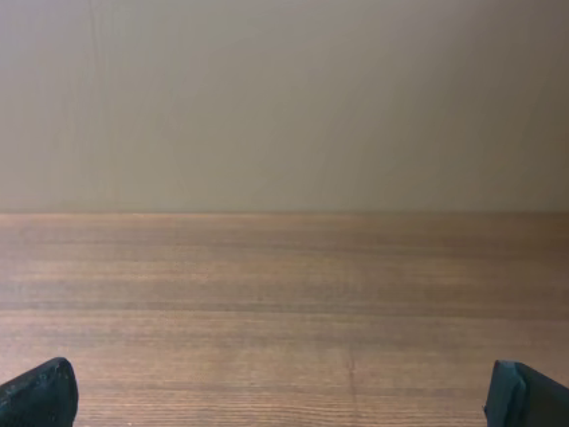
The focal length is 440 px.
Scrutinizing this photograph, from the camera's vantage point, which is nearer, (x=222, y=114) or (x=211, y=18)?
(x=211, y=18)

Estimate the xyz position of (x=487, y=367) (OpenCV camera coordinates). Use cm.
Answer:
(16.7, 12.6, 35.1)

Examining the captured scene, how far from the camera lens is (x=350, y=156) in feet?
1.96

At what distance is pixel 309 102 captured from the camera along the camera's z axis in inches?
22.33

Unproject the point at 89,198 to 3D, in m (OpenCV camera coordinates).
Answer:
(-0.276, -0.022, 0.619)

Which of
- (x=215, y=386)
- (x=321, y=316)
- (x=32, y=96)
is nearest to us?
(x=215, y=386)

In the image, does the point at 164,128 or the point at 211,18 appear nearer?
the point at 211,18

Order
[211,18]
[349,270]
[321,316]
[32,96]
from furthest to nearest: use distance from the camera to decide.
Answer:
[32,96] → [211,18] → [349,270] → [321,316]

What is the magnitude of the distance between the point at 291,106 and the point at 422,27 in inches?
7.30

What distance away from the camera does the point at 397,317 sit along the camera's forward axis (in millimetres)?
410

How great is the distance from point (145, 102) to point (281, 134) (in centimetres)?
18.0

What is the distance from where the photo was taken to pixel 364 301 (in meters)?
0.43

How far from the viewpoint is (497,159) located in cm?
60.1

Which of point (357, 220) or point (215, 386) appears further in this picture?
point (357, 220)

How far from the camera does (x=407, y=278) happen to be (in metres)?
0.47

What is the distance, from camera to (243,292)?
0.45 m

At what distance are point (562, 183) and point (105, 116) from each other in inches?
25.22

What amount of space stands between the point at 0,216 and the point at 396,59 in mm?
580

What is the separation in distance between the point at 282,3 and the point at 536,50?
323 millimetres

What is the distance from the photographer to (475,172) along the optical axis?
0.61 metres

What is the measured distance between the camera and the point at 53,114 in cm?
57.0

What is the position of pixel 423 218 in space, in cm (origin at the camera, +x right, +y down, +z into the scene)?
(19.7, 0.7, 61.4)

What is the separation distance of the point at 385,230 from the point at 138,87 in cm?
36.8
